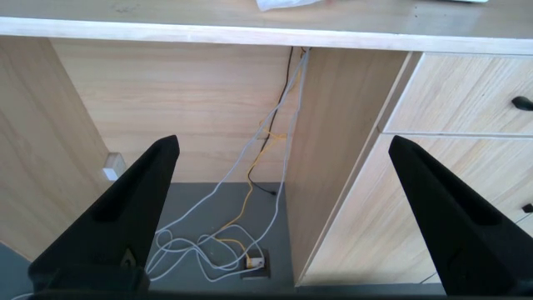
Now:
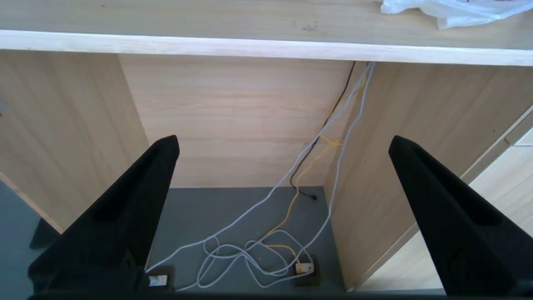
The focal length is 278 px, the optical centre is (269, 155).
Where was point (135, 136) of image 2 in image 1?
[83, 130]
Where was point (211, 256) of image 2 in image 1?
[162, 249]
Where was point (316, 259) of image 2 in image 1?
[267, 254]
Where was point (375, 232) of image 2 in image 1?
[309, 227]
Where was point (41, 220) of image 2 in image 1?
out of view
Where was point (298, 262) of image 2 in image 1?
[248, 257]
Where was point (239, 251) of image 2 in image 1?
[190, 245]
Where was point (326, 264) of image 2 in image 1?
[277, 259]
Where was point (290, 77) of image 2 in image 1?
[229, 70]
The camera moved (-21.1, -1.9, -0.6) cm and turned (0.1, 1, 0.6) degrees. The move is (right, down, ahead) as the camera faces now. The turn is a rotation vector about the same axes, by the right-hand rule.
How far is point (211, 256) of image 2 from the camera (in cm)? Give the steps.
In image 1: (162, 249)
Lens distortion: small
Corrected for the turn = (162, 249) rotated by (-0.1, -1, -0.6) degrees = (157, 251)
Disparity in x = 157 - 211 = -54 px
Pixels from centre = 157 - 269 = -112 px
Depth = (focal length × move right - pixels from centre × move ahead) / disparity = (278 × (-21.1) - (-112) × (-0.6)) / (-54) = (-5865.8 - 67.2) / (-54) = -5933 / (-54) = 109.9 cm
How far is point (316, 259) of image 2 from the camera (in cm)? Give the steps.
In image 1: (267, 254)
Lens distortion: small
Corrected for the turn = (267, 254) rotated by (-0.1, -1, -0.6) degrees = (263, 255)
Disparity in x = 263 - 316 = -53 px
Pixels from centre = 263 - 269 = -6 px
Depth = (focal length × move right - pixels from centre × move ahead) / disparity = (278 × (-21.1) - (-6) × (-0.6)) / (-53) = (-5865.8 - 3.6) / (-53) = -5869.4 / (-53) = 110.7 cm
